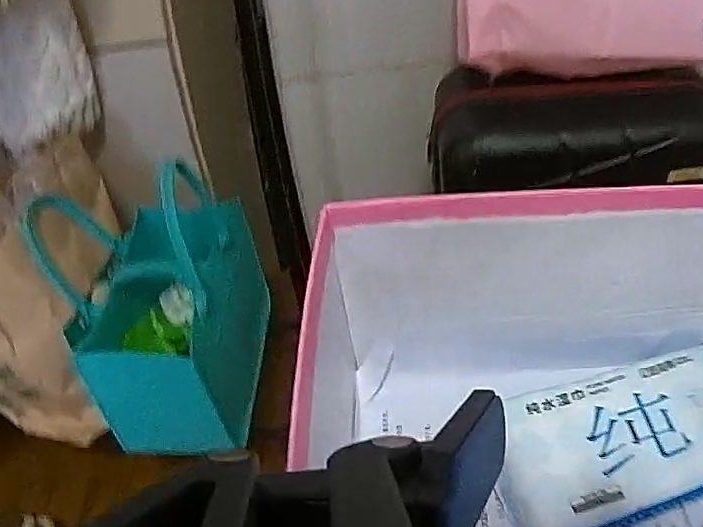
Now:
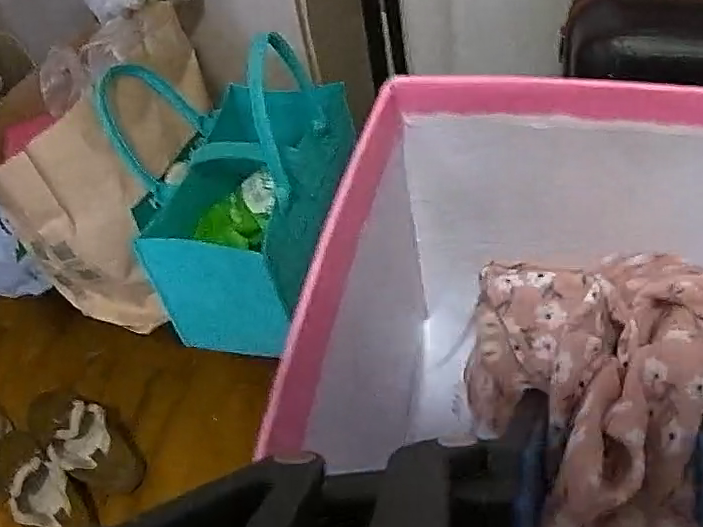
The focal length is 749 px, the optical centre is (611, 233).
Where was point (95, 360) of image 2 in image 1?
[35, 480]
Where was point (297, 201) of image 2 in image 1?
[214, 310]
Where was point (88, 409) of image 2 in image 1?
[38, 521]
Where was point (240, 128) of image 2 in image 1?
[153, 247]
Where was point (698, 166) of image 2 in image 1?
[524, 245]
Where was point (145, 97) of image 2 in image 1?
[64, 224]
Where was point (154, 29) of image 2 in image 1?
[66, 160]
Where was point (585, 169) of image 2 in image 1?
[452, 256]
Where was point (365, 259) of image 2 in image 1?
[323, 325]
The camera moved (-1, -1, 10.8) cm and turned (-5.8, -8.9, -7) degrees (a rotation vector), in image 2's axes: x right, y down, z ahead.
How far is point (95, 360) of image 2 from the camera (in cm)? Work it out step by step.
In image 1: (35, 480)
Lens distortion: too large to triangulate
Estimated depth ≈ 95.0 cm
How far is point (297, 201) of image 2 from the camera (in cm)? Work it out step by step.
In image 1: (214, 310)
Lens distortion: too large to triangulate
Estimated depth ≈ 73.8 cm
